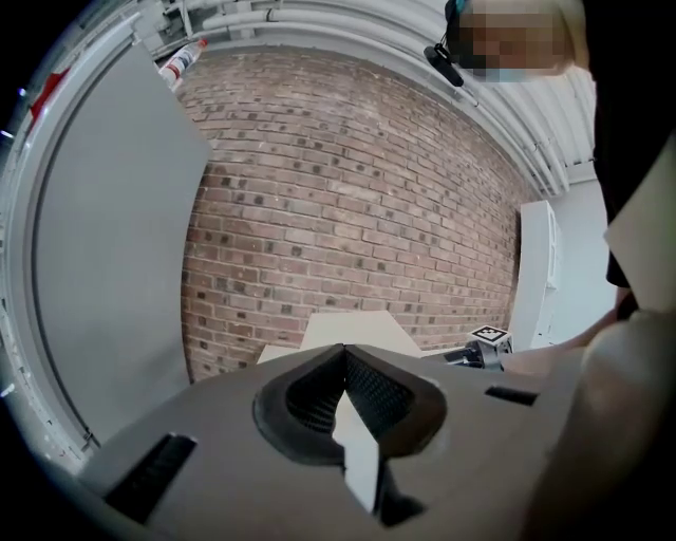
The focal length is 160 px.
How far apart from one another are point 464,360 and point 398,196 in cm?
69.5

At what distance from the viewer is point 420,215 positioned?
718mm

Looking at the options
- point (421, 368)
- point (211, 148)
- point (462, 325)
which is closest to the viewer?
point (421, 368)

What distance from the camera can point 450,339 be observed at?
0.830 meters

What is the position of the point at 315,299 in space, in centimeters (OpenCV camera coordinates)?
(-10.1, 12.5, 63.7)

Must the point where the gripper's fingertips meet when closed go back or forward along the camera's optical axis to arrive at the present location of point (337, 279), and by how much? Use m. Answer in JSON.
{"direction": "forward", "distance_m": 0.541}

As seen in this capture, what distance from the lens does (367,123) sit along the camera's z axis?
62.7 centimetres

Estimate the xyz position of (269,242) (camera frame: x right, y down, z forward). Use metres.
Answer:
(-0.272, -0.102, 0.584)

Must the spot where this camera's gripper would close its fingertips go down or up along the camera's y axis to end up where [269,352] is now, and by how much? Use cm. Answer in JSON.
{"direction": "down", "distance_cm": 27.8}

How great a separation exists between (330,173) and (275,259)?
42.0 centimetres

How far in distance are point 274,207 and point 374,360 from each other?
25.17 inches

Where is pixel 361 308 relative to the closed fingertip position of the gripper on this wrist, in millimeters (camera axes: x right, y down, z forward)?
(86, 118, 573)

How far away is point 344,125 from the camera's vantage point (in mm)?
606

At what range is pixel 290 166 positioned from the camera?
0.576 m

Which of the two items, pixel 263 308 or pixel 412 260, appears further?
pixel 412 260

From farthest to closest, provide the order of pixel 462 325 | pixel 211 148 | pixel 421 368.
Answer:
pixel 462 325, pixel 211 148, pixel 421 368

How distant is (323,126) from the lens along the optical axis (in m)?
0.587

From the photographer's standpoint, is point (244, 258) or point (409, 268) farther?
point (409, 268)

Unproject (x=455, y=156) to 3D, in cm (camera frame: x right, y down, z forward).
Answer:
(73.6, -71.5, 75.9)

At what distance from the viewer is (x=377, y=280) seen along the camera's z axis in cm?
69.0

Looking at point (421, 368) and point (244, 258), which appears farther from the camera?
point (244, 258)

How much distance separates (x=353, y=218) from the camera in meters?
0.647

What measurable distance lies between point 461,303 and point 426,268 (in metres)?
0.379

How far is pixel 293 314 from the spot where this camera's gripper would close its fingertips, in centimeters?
56.5

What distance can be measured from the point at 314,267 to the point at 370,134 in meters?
0.696

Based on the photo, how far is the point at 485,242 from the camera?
850mm

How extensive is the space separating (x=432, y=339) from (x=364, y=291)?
53.1 centimetres
